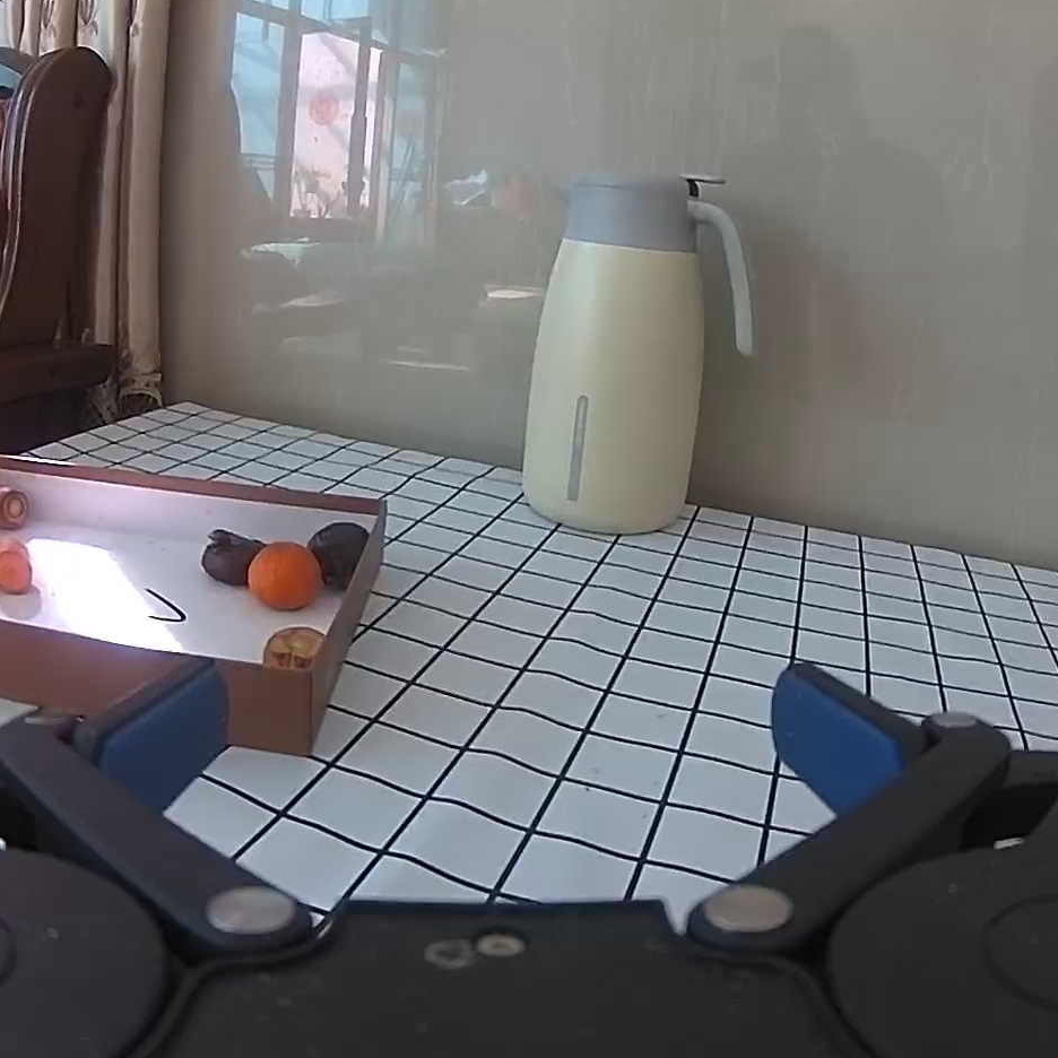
Suppose the picture is drawn on a screen starting at its bottom row. Which shows up first, the cream thermos jug seen at (x=621, y=343) or the tangerine seen at (x=282, y=578)?
the tangerine

Once the image is turned upside down by a half-turn rotation, is the cream thermos jug seen at (x=621, y=343) on the right or left of the tangerine seen at (x=282, y=578)?
left

Is the right half of the image free of the tangerine seen at (x=282, y=578)?
yes

